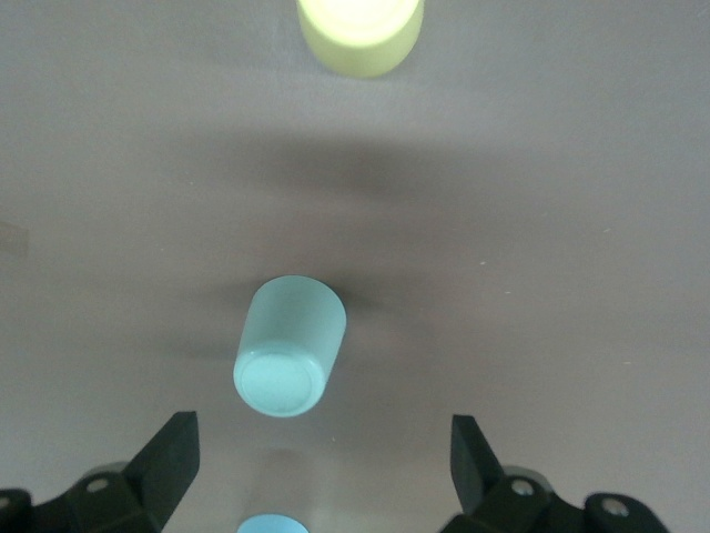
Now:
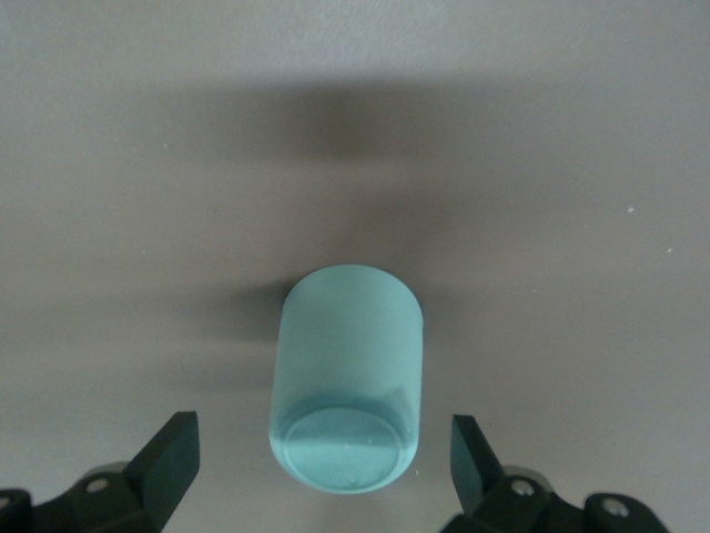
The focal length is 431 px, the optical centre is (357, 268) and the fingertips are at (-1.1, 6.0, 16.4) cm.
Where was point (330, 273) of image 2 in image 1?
[287, 280]
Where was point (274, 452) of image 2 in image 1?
[234, 379]
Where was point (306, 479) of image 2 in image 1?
[251, 401]
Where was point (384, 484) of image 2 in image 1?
[300, 412]
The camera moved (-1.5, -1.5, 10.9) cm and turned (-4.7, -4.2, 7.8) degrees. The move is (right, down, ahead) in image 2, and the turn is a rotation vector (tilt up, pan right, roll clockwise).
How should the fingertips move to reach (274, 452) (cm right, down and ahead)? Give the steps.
Same point in image 1: (234, 379)
Lens distortion: small
Corrected for the turn = (234, 379) rotated by (4.7, 4.2, -7.8) degrees = (283, 353)
Disparity in y = 353 - 452 = -99 px
Pixels from centre = 353 - 268 = 85 px
Depth = (focal length × move down - pixels from centre × move ahead) / disparity = (431 × (-1.5) - 85 × 10.9) / (-99) = (-646.5 - 926.5) / (-99) = -1573 / (-99) = 15.9 cm
Right of the camera = (x - centre x) × depth / focal length = (274 - 357) × 15.9 / 431 = -3.1 cm
Down from the camera = (y - centre y) × depth / focal length = (452 - 268) × 15.9 / 431 = 6.8 cm
Offset = (right, down, depth) - fingertips = (-3.1, 6.8, 15.9) - (-1.1, 6.0, 16.4) = (-2.0, 0.8, -0.5) cm
Between the fingers? maybe
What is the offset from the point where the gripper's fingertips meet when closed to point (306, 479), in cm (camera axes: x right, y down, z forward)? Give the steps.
Same point in image 1: (251, 401)
Lens distortion: small
Corrected for the turn = (251, 401) rotated by (4.7, 4.2, -7.8) degrees = (302, 372)
Disparity in y = 372 - 479 = -107 px
Pixels from centre = 372 - 268 = 104 px
Depth = (focal length × move down - pixels from centre × move ahead) / disparity = (431 × (-1.5) - 104 × 10.9) / (-107) = (-646.5 - 1133.6) / (-107) = -1780.1 / (-107) = 16.6 cm
Right of the camera = (x - centre x) × depth / focal length = (306 - 357) × 16.6 / 431 = -2.0 cm
Down from the camera = (y - centre y) × depth / focal length = (479 - 268) × 16.6 / 431 = 8.1 cm
Offset = (right, down, depth) - fingertips = (-2.0, 8.1, 16.6) - (-1.1, 6.0, 16.4) = (-0.9, 2.1, 0.2) cm
Between the fingers? no
